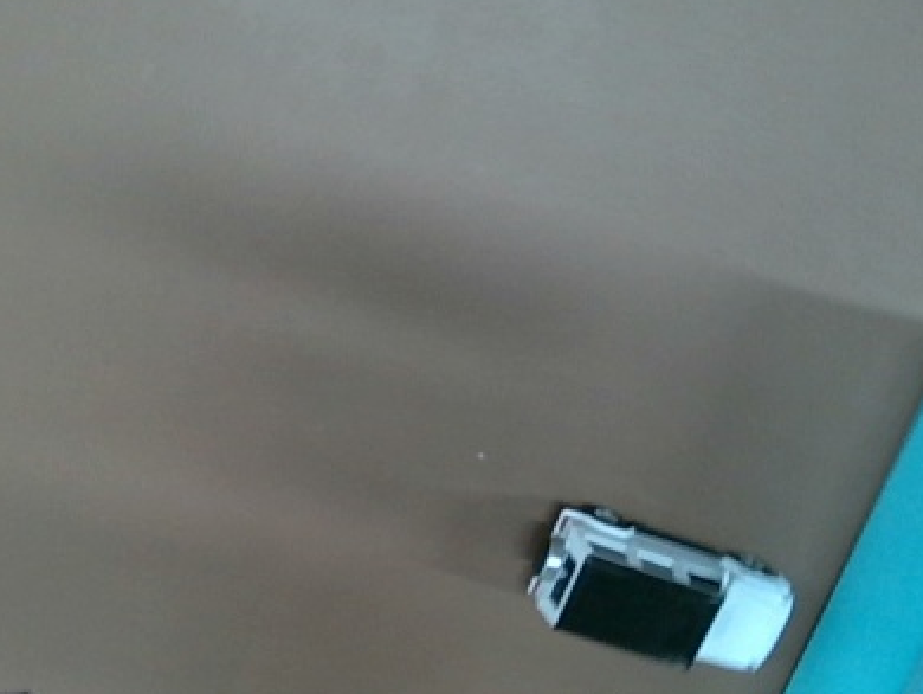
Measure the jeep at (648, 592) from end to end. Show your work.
Real size ~ 12.5 cm
Edges: (544, 557), (779, 638)
Apparent size = sqrt((779 - 544)**2 + (638 - 557)**2) = 249 px
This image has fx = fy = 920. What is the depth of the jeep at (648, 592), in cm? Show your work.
Distance = focal length * real size / apparent size = 920 * 12.5 / 249 = 46.2 cm
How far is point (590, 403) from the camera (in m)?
0.448
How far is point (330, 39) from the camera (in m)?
0.401
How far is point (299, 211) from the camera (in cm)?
42.4
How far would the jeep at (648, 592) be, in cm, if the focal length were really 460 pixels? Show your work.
Distance = focal length * real size / apparent size = 460 * 12.5 / 249 = 23.1 cm
